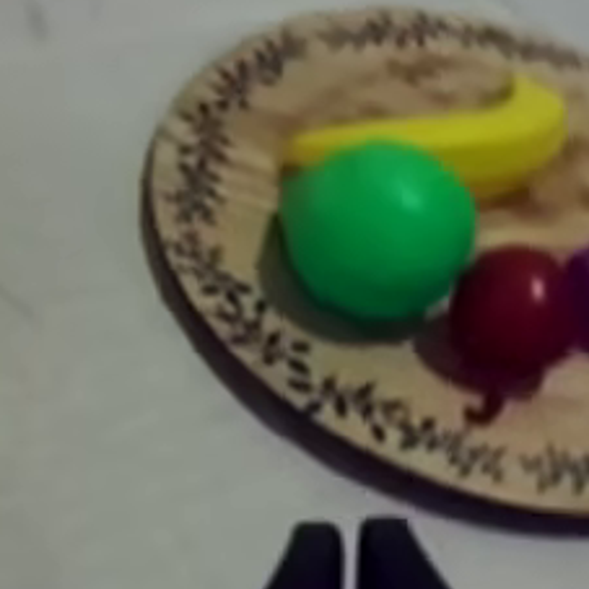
### Judging by the image, how wide do you think the small red fruit located at [509, 317] is (centimetres)? Roughly is fine. Reply in plain English.
About 4 centimeters, judging by the image.

### What is the depth value of the banana located at [496, 144] (centimetres)? Roughly is fine. Reply in plain English.
43 centimeters.

### Kindly provide the distance between the banana located at [496, 144] and the small red fruit located at [509, 317]. Use centimetres. Roughly is fine. Reply in plain English.
That's roughly 11 centimeters.

